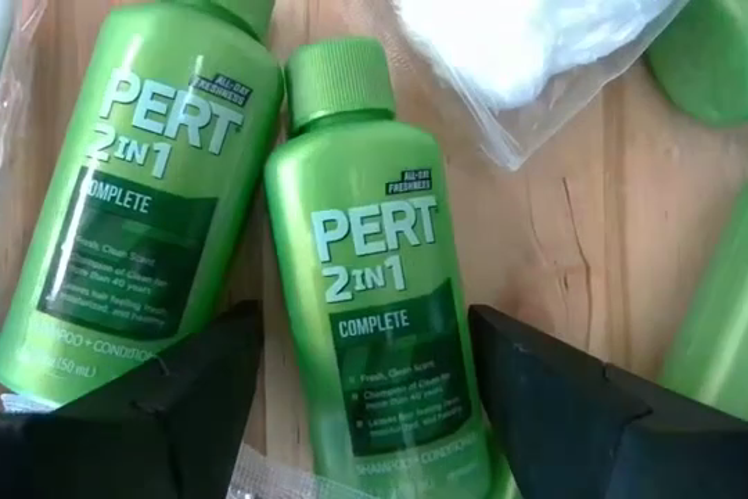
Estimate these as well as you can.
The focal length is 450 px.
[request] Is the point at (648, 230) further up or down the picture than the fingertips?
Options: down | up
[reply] up
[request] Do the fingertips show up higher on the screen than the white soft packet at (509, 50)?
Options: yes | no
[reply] no
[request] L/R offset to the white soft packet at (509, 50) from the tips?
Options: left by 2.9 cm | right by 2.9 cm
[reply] right by 2.9 cm
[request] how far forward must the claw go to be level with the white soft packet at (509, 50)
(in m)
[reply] 0.006 m
